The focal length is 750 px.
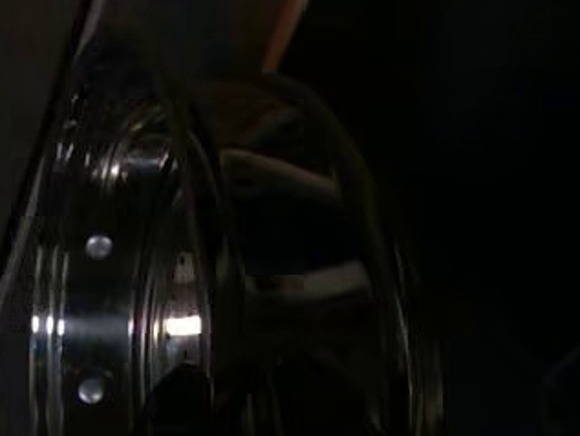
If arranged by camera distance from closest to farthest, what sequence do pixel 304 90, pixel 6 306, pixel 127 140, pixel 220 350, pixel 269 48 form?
pixel 220 350 → pixel 304 90 → pixel 127 140 → pixel 6 306 → pixel 269 48

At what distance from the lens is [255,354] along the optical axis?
0.10 m

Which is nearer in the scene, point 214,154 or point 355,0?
point 214,154

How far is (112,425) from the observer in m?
0.23

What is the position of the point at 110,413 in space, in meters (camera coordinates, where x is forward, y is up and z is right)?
(0.225, -0.062, -0.057)

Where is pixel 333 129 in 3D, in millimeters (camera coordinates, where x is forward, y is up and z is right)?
(135, 16, 7)

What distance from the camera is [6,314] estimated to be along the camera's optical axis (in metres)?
0.38

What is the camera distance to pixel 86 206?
0.726ft

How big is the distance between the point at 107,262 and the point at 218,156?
0.12m

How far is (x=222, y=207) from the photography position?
0.11 meters

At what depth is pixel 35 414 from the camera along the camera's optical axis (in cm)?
22.9

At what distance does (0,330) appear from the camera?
383mm

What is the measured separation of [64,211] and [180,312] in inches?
1.89

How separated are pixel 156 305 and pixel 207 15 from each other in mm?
286

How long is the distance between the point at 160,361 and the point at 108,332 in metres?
0.02

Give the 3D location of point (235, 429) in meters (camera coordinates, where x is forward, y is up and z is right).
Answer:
(0.092, -0.027, -0.007)

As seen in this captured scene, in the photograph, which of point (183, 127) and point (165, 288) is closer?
point (183, 127)

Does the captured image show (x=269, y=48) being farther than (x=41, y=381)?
Yes

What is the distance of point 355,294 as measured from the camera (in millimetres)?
113

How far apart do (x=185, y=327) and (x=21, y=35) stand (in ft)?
0.56

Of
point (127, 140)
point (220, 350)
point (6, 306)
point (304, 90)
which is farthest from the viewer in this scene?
point (6, 306)

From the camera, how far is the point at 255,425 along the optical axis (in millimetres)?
91
